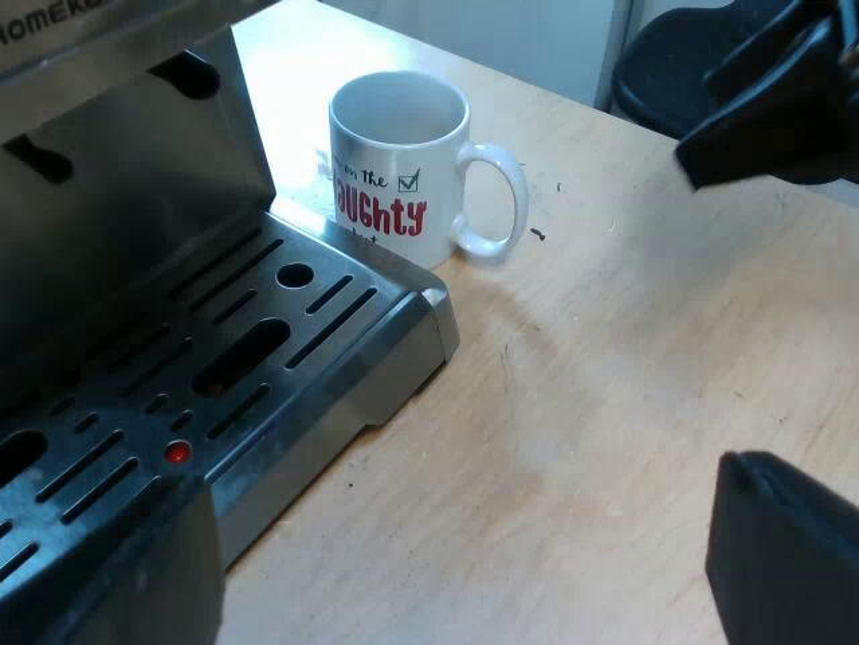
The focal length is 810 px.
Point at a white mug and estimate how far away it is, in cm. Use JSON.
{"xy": [400, 164], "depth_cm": 44.0}
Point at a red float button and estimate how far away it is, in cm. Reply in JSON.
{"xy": [177, 453], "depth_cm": 34.0}
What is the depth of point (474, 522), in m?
0.388
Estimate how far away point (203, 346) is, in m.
0.381
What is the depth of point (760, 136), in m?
0.314
